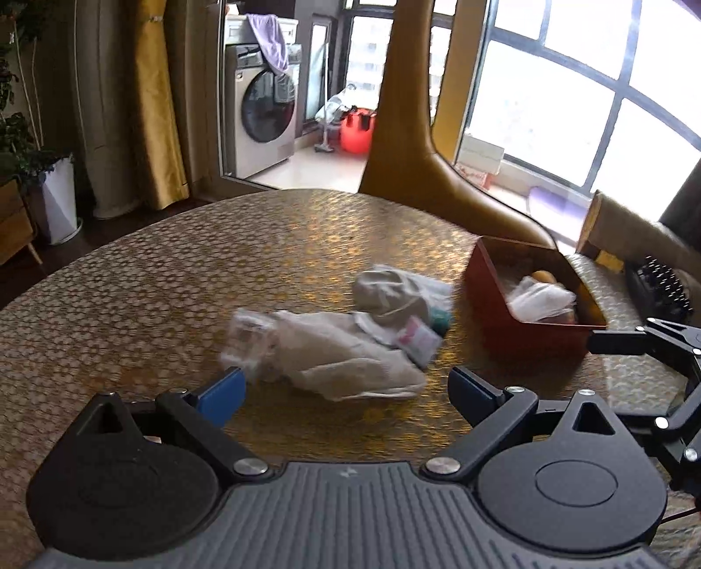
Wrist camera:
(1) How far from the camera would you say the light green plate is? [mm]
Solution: I don't see any light green plate in this image.
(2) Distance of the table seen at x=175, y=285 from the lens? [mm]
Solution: It's roughly 415 mm from the lens.
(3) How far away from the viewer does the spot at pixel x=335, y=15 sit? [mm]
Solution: Depth: 1911 mm.
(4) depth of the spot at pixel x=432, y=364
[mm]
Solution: Somewhere near 367 mm.
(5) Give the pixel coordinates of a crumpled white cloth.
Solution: x=345, y=357
